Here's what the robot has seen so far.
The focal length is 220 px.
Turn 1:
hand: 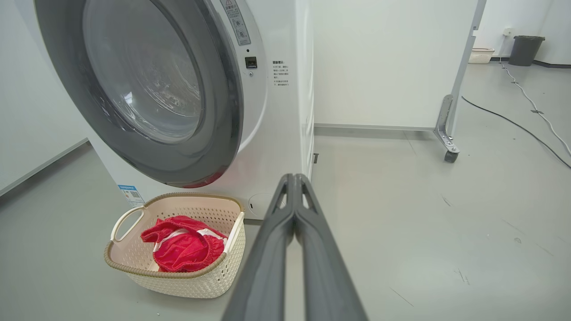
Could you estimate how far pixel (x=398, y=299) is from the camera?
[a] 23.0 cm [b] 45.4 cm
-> b
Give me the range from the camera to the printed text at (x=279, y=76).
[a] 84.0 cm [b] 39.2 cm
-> b
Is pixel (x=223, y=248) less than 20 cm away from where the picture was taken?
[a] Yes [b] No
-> b
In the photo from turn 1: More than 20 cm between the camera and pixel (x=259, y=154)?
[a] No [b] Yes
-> b
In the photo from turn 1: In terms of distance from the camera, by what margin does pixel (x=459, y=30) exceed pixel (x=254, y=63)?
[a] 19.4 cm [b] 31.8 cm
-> b
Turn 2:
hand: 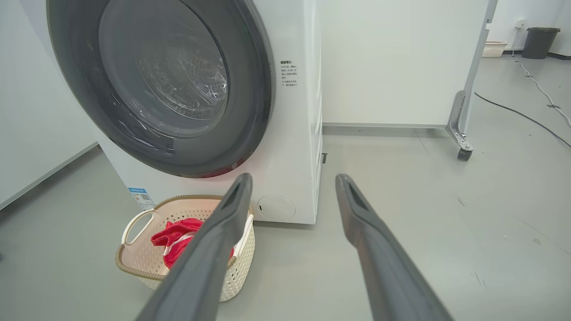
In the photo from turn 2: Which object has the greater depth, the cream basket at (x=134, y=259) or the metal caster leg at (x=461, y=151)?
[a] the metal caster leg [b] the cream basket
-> a
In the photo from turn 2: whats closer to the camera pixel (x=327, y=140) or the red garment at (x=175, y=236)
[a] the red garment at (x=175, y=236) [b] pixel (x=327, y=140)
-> a
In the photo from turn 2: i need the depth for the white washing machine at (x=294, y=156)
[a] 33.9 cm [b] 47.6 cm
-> b
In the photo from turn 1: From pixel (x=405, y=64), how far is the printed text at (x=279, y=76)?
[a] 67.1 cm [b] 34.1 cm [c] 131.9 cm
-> a
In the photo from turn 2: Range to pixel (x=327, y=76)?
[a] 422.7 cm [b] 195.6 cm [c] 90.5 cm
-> c
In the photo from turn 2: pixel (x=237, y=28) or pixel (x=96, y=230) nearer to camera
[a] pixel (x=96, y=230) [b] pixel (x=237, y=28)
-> b
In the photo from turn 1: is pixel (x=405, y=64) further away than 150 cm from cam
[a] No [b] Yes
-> a
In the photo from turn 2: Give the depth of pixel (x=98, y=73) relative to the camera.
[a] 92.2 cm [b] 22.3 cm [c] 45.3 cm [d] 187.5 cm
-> c
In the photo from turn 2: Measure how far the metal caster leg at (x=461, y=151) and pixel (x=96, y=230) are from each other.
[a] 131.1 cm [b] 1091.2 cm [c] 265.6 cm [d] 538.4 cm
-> a
